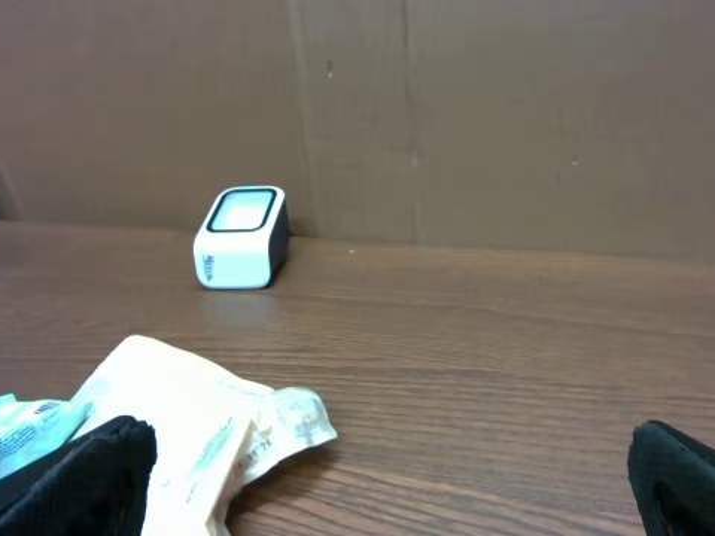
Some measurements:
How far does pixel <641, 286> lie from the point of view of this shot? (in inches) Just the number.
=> 19.5
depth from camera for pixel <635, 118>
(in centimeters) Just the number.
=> 49.7
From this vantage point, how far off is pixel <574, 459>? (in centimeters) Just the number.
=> 30.5
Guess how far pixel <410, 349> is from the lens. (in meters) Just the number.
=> 0.438
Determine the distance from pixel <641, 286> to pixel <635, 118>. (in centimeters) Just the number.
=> 18.3
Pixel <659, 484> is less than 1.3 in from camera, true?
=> no
